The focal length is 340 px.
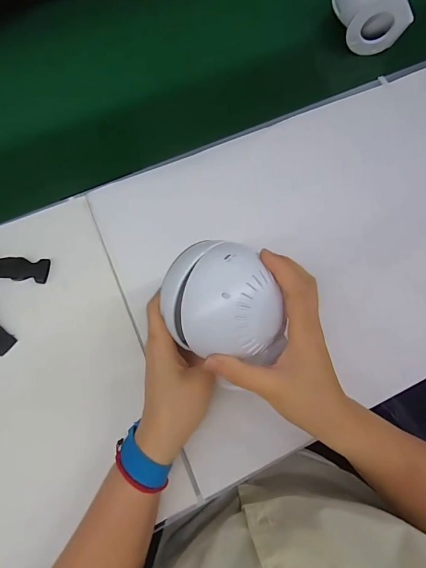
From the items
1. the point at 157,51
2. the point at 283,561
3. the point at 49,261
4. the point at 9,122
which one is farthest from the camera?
the point at 157,51

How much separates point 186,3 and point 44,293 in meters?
0.686

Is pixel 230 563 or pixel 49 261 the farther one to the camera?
pixel 49 261

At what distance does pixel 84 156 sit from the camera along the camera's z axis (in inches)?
30.71

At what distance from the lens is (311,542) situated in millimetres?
251

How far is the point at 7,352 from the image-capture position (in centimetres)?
39.8

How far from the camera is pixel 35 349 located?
40.5 centimetres

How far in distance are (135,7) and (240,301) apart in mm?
752

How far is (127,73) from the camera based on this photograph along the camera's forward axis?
0.744 meters

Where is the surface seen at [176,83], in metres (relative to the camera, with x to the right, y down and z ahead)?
(-0.087, -0.474, 0.771)

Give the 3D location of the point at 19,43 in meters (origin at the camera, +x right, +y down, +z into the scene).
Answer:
(-0.375, -0.466, 0.623)

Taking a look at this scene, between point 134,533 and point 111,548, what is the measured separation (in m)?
0.021

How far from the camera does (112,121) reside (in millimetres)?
780

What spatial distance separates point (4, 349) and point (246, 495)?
1.025ft

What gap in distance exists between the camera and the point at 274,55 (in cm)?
70.5

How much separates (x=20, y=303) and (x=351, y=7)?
621 millimetres

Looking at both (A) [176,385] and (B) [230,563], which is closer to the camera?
(B) [230,563]

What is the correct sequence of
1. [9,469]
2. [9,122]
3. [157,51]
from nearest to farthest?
[9,469]
[9,122]
[157,51]

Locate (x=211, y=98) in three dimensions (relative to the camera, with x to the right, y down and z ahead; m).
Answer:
(-0.004, -0.442, 0.780)

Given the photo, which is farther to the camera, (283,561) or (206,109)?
(206,109)

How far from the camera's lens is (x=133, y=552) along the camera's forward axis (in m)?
0.318

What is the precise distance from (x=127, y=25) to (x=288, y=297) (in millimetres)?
747

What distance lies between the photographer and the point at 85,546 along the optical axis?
31.2cm
